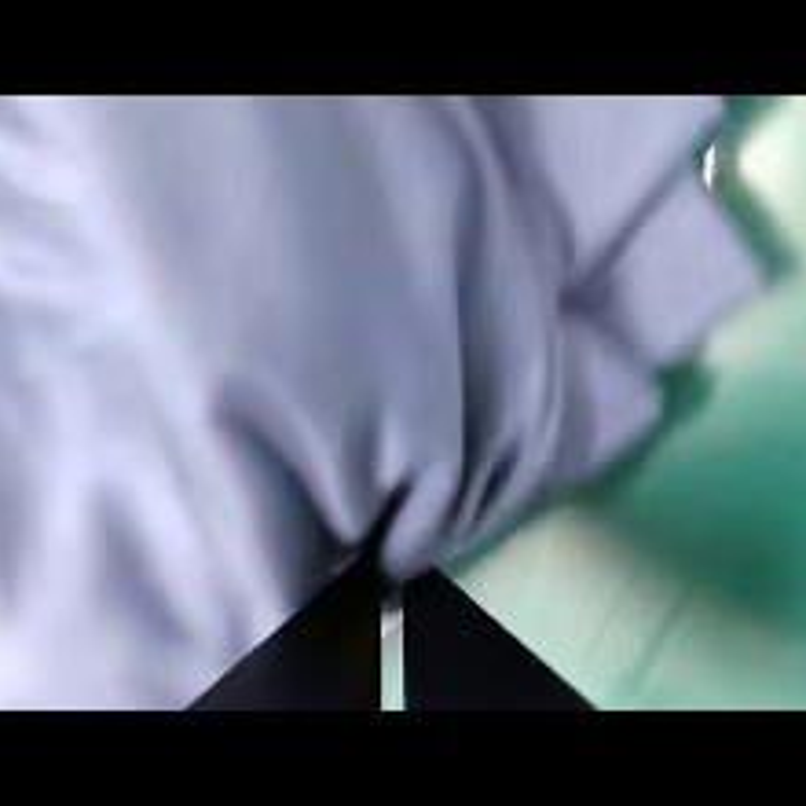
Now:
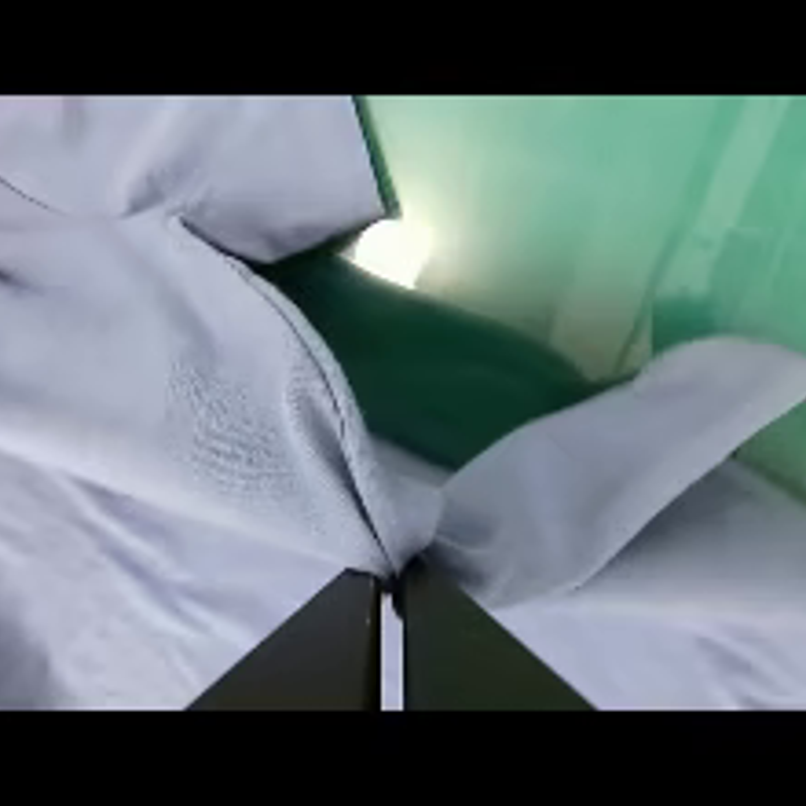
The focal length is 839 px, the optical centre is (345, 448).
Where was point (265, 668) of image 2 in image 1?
on the gripper
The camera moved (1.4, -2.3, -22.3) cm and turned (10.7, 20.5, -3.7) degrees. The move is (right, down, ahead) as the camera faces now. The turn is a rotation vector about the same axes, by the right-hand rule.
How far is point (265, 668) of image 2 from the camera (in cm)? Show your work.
Match in image 1: it moves with the camera, so can't triangulate
Estimated depth ~ 11.6 cm
